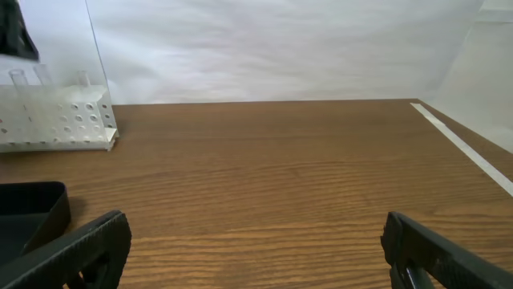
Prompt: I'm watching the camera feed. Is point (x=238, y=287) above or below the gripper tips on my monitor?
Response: Below.

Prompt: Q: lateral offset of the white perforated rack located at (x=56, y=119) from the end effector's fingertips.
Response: 0.327 m to the left.

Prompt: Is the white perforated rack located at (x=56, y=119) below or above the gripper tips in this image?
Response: Above.

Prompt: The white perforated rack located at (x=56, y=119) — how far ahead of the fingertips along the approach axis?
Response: 0.270 m.

